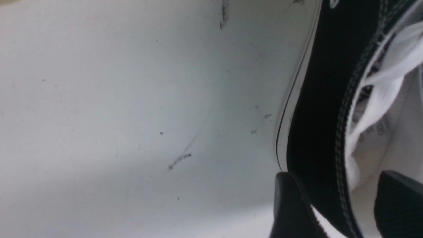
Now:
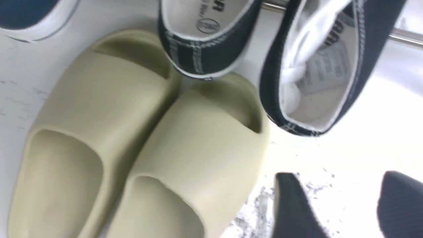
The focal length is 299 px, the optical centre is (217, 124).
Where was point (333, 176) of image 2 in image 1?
out of view
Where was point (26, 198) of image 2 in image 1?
out of view
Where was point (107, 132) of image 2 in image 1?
out of view
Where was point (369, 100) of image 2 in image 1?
out of view
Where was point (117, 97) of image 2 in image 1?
out of view
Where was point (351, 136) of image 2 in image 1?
out of view
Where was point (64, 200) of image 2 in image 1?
out of view
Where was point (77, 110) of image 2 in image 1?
out of view
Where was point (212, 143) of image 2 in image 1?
out of view
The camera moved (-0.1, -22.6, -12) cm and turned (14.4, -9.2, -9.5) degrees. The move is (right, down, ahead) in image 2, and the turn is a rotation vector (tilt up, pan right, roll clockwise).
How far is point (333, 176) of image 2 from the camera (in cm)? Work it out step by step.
Same point in image 1: out of view, so can't triangulate
Depth by eye ~ 30.4 cm
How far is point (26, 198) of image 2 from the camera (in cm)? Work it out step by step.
Same point in image 1: out of view, so can't triangulate
Depth by eye ~ 29.1 cm
